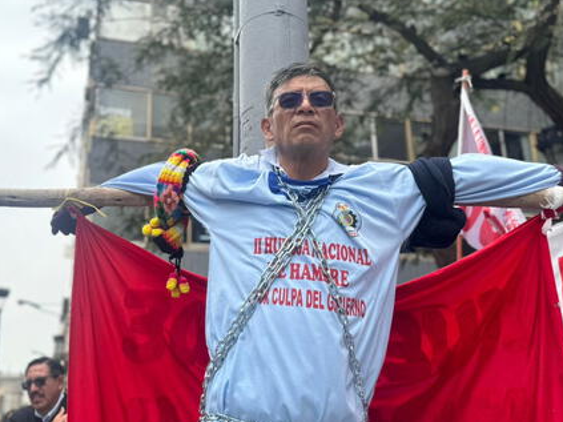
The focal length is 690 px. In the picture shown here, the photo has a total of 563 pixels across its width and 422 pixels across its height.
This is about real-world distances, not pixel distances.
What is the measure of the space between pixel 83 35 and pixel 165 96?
6.71 m

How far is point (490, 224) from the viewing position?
5.77 metres

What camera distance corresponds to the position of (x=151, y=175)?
89.9 inches

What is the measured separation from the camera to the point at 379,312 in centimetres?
202

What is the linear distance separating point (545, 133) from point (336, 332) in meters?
8.65

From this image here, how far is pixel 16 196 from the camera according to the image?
86.8 inches

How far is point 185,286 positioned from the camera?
232cm

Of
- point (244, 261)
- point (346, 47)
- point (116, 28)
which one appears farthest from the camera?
point (116, 28)

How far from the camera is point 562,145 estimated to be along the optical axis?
1008 centimetres

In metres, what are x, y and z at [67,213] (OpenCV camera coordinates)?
(-0.74, 0.01, 2.33)

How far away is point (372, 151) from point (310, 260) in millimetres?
15264

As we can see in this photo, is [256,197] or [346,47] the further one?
[346,47]

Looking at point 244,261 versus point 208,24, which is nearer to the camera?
point 244,261

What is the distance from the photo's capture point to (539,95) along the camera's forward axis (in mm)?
10236

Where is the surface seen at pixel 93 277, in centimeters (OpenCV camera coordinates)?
(-70, 25, 252)

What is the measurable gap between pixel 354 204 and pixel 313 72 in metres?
0.45

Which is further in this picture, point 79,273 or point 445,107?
point 445,107

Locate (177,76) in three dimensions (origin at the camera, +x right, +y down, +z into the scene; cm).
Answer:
(-168, -218, 1108)

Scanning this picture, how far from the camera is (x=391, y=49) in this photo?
11.2 m

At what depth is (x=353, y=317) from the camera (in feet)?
6.30

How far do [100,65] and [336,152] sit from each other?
13.3 feet

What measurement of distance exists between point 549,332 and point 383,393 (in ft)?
2.10

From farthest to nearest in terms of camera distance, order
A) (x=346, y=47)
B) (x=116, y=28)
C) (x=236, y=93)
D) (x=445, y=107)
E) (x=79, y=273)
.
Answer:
(x=116, y=28), (x=346, y=47), (x=445, y=107), (x=236, y=93), (x=79, y=273)
